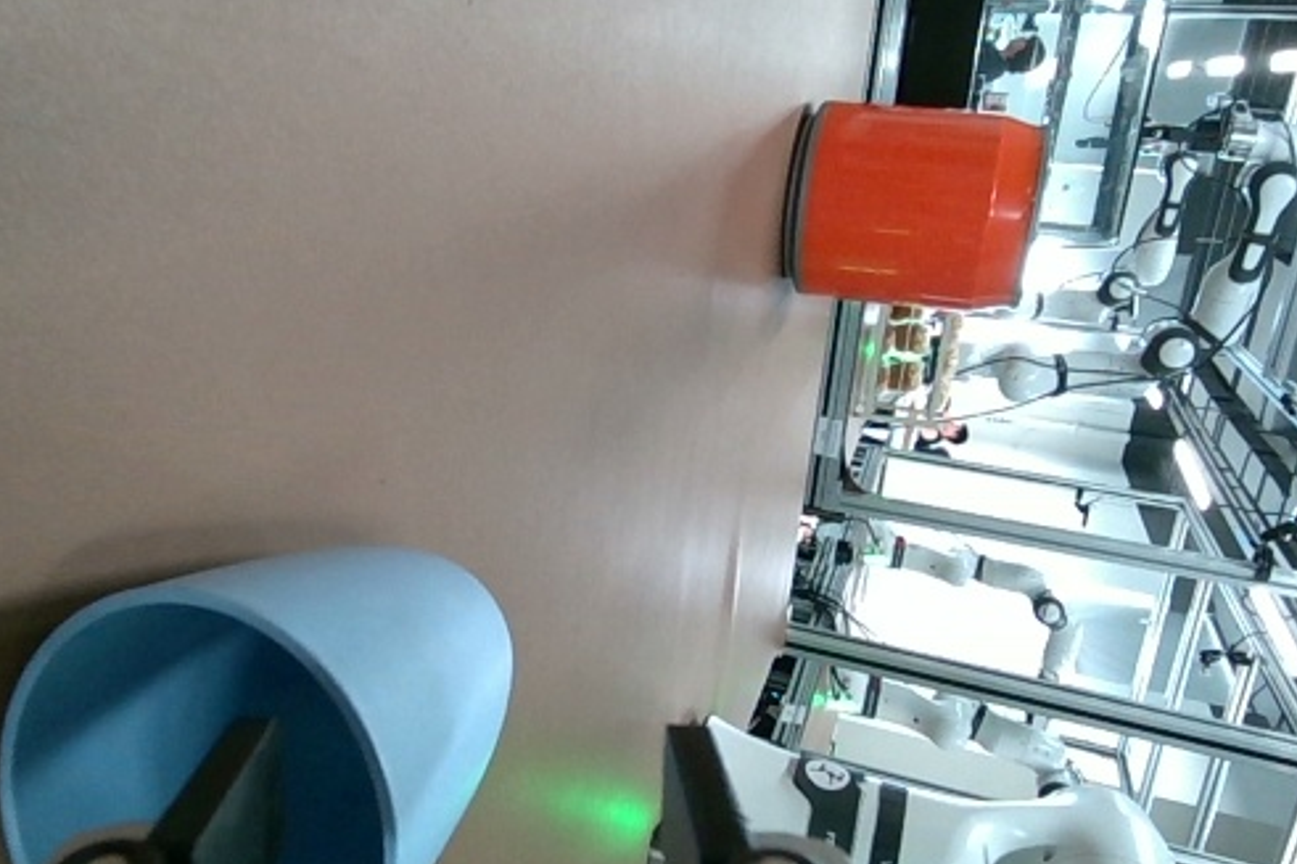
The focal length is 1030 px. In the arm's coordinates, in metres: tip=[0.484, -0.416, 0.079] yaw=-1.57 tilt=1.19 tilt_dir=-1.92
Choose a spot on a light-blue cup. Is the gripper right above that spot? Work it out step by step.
Light-blue cup: at (373, 648)
Where the gripper would land: (399, 785)
Offset right in the image ≈ 0.020 m (measured parallel to the ground, though from here the point appears left of the landing spot)
Offset up in the image ≈ 0.010 m
Image right, in the arm's axes = (cos(yaw), sin(yaw)) = (cos(-1.57), sin(-1.57)) = (0.001, -1.000)
Image up, in the arm's axes = (-sin(yaw), cos(yaw)) = (1.000, 0.001)
Move = offset right × image right + offset up × image up = 0.020 × (0.001, -1.000) + 0.010 × (1.000, 0.001) = (0.010, -0.020) m
New position = tip + move = (0.484, -0.416) + (0.010, -0.020) = (0.494, -0.436) m
Length of the move = √(0.010² + (-0.020)²) = 0.022 m
Lined up (within 0.02 m)? 0.022 ≥ 0.02, so no
